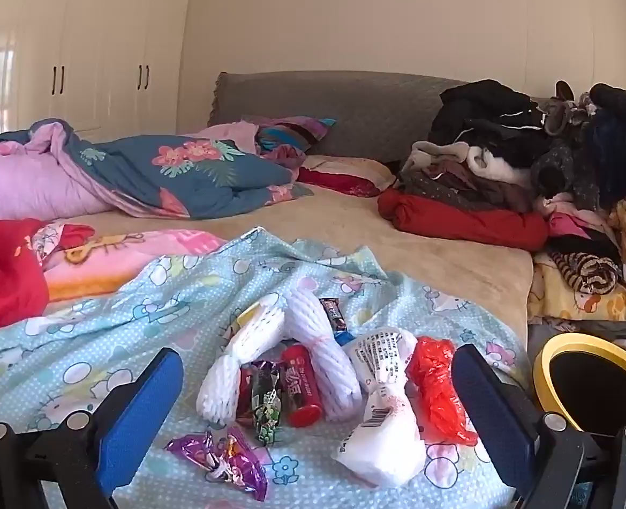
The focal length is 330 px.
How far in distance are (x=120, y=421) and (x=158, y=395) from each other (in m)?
0.023

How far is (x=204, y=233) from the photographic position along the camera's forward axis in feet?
2.160

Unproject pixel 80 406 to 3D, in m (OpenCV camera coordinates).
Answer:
(-0.229, 0.147, 0.238)

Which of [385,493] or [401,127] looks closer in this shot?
[385,493]

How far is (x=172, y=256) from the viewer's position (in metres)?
0.493

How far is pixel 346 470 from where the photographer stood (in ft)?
0.762

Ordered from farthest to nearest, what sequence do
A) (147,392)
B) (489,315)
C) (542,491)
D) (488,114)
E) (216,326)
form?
1. (488,114)
2. (489,315)
3. (216,326)
4. (147,392)
5. (542,491)

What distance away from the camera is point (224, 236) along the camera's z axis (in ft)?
2.573

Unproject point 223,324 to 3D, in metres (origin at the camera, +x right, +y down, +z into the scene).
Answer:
(-0.114, 0.087, 0.400)

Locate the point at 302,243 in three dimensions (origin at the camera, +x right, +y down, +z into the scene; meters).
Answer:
(-0.024, -0.025, 0.751)

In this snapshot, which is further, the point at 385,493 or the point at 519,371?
the point at 519,371

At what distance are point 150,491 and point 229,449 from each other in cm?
8.0

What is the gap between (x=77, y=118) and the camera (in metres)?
1.955

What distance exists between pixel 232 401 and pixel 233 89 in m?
2.286

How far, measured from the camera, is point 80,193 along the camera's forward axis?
827 mm

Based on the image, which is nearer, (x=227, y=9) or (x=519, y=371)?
(x=519, y=371)

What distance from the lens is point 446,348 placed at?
0.319 m

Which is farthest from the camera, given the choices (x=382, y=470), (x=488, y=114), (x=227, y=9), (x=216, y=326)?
(x=227, y=9)

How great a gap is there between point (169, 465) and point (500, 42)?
2.056 metres

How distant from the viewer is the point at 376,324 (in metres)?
0.449

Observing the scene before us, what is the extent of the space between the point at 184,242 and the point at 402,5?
188.6 cm

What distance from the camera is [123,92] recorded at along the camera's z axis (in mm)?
2213

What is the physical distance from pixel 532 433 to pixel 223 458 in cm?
22.4
